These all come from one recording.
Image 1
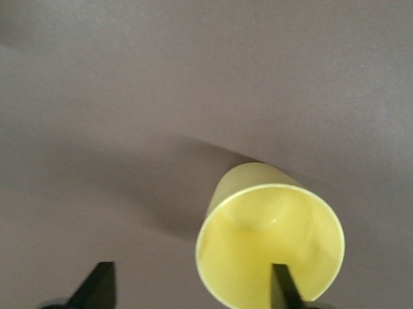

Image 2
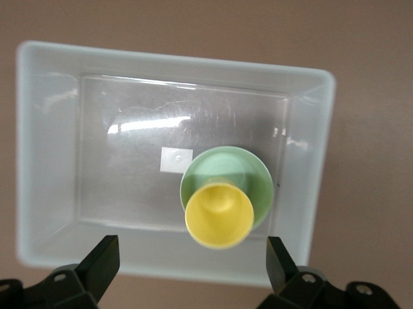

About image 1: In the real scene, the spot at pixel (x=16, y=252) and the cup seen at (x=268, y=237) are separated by 7.8 inches, point to point.
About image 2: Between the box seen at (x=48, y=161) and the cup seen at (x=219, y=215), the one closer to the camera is the box.
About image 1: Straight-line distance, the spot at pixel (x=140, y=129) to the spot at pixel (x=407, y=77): 7.4 inches.
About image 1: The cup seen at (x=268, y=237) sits 9.8 inches from the camera.
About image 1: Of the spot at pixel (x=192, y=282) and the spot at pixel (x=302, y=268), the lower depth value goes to the spot at pixel (x=302, y=268).
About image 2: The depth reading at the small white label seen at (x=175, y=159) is 14.3 inches.
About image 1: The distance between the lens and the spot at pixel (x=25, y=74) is 9.4 inches.
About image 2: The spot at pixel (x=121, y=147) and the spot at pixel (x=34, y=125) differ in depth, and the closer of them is the spot at pixel (x=34, y=125).
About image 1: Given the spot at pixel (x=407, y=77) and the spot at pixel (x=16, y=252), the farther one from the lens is the spot at pixel (x=16, y=252).
